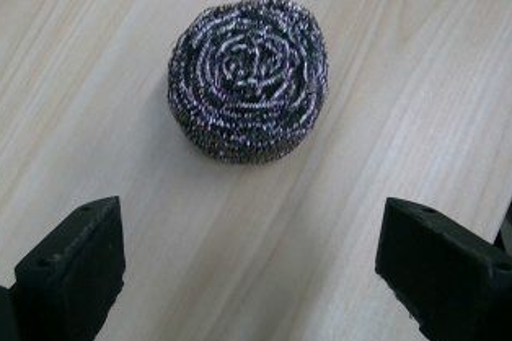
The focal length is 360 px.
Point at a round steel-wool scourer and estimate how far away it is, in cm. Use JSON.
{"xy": [247, 93], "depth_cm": 11.4}
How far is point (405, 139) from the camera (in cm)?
15.2
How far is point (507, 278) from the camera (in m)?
0.06
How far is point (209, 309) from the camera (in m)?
0.14
